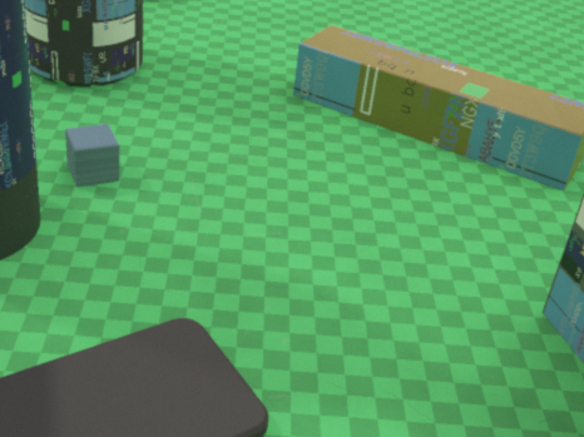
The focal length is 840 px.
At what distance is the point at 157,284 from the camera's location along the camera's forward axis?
16.18 inches

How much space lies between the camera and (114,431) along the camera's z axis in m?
0.325

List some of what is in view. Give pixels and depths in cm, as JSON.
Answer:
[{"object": "cube", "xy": [93, 154], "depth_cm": 46.4}, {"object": "box", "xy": [446, 104], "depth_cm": 53.5}]

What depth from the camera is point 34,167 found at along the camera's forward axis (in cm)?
41.6

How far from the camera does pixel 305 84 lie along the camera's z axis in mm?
584

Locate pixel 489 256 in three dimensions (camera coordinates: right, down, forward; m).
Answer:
(0.107, 0.020, 0.459)

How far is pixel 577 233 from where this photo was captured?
1.281 feet

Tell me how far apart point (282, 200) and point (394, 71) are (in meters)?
0.129

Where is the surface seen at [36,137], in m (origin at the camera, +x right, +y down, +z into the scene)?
(-0.158, -0.050, 0.513)

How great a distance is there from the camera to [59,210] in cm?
45.2

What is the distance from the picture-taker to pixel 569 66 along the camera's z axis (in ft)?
2.251

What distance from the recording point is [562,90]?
0.646 m
